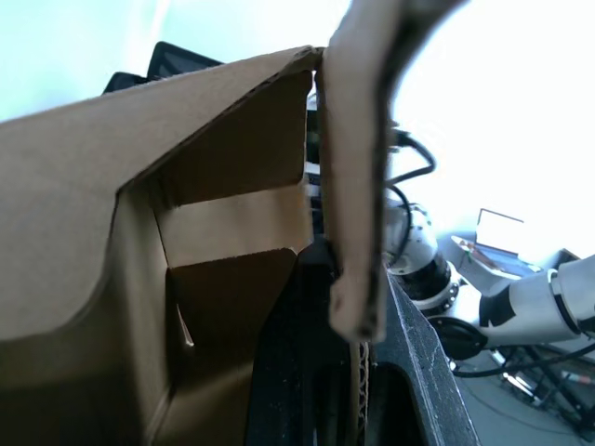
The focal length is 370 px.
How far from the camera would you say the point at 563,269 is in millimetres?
329

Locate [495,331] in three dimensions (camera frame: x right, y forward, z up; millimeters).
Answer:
(196, 362, -109)

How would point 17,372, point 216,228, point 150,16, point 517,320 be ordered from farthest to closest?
point 150,16 → point 517,320 → point 216,228 → point 17,372

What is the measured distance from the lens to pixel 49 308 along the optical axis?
6.7cm

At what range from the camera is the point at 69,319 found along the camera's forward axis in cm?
6.6

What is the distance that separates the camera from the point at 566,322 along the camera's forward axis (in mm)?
315

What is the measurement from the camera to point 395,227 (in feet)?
1.150

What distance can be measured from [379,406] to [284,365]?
18 mm

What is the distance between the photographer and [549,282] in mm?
331

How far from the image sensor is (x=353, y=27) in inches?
2.67

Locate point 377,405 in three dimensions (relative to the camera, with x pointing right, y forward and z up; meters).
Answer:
(0.014, 0.062, -0.031)

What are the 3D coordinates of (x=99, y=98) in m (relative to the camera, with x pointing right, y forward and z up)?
(-0.034, 0.063, 0.021)

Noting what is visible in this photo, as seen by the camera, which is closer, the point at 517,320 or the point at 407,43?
the point at 407,43

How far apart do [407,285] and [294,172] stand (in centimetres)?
29.9

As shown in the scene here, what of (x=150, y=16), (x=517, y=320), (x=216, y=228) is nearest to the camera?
(x=216, y=228)

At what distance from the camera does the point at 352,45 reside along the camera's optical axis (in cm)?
6.8

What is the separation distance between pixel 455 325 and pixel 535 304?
7.6 cm

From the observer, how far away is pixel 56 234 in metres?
0.070

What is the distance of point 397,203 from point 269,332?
299mm

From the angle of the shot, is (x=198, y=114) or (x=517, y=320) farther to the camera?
(x=517, y=320)

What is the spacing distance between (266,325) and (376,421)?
25 millimetres

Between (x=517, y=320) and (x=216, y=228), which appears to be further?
(x=517, y=320)

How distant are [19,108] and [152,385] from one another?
77.4cm
